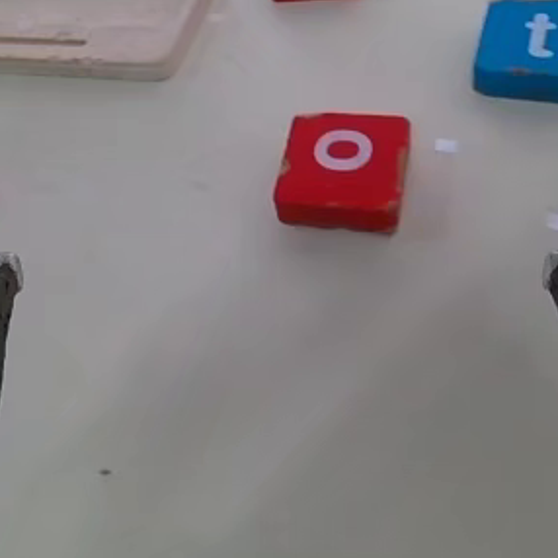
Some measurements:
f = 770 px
**Question:** Grasp planning: width of the red letter block near (x=342, y=172)? (in centimetres)
**Answer:** Somewhere near 2.9 cm.

